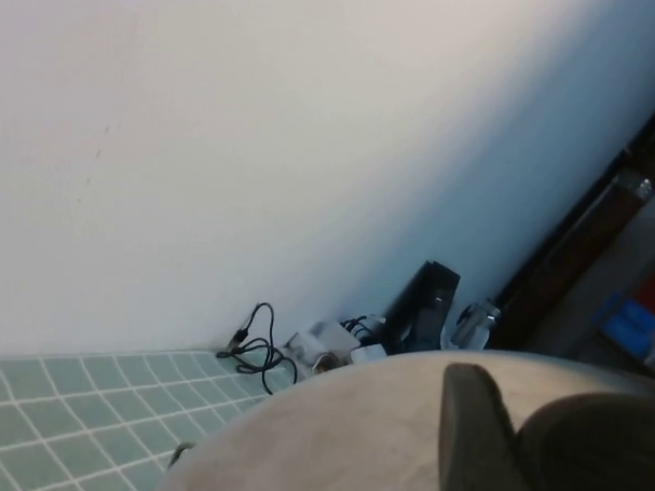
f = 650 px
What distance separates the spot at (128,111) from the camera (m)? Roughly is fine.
It's about 0.40m away.
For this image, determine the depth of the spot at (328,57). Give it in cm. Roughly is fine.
It's 50cm away.
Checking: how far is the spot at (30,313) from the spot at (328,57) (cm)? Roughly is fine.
Best guess: 29cm.
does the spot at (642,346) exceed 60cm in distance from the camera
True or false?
True
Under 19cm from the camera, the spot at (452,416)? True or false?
True
